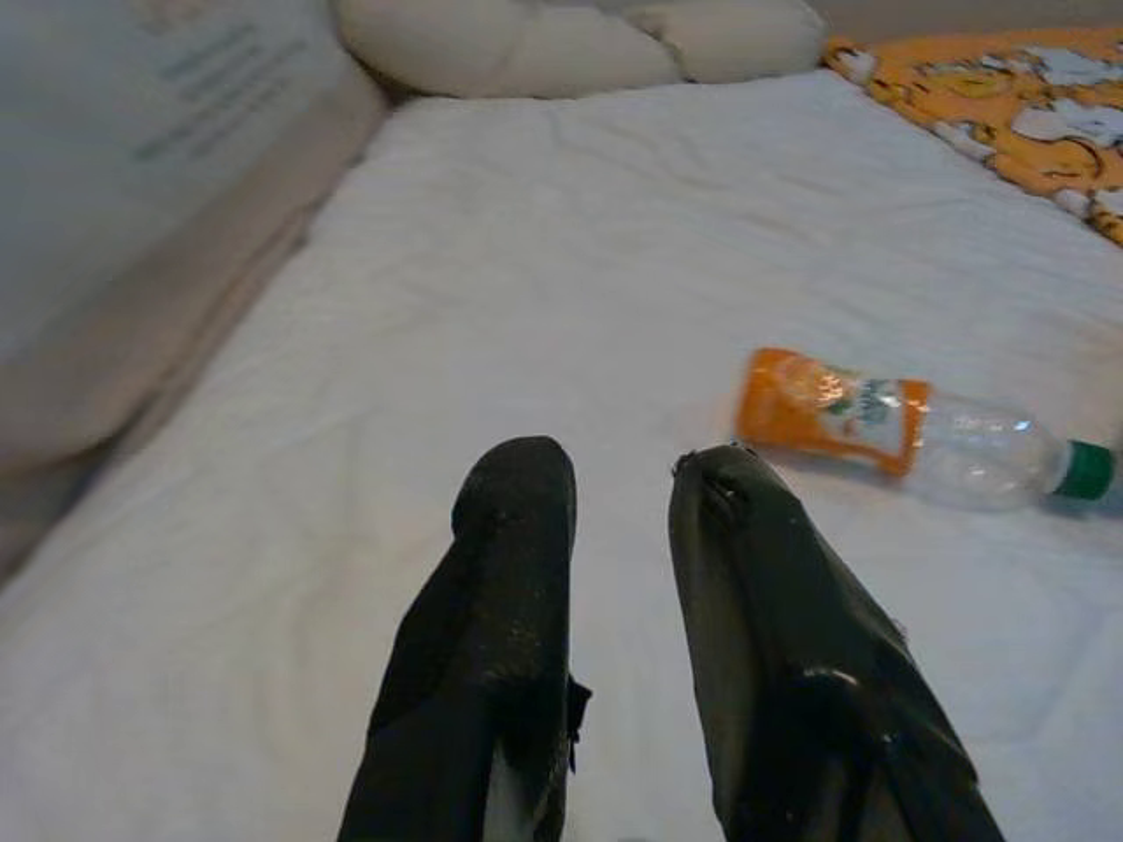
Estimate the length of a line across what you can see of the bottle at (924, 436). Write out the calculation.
Actual span ≈ 5.6 cm
Opposite edges: (909, 490), (938, 391)
Span in the image = sqrt((938 - 909)^2 + (490 - 391)^2) = 103 px
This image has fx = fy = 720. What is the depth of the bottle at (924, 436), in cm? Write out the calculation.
Distance from the camera = focal length * actual span / span in the image = 720 * 5.6 / 103 = 39.1 cm
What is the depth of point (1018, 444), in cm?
37.2
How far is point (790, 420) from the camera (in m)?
0.392
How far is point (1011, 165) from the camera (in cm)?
73.9
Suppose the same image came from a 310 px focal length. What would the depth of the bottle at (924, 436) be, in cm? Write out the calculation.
Distance from the camera = focal length * actual span / span in the image = 310 * 5.6 / 103 = 16.9 cm
